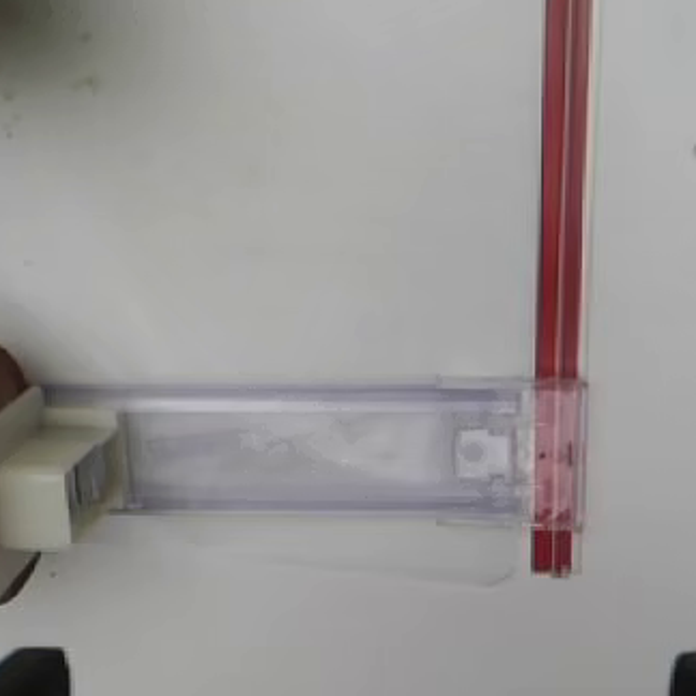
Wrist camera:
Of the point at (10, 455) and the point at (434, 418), the point at (10, 455) is higher.
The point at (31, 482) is 4.7 cm above the tabletop.
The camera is 25.2 cm above the tabletop.
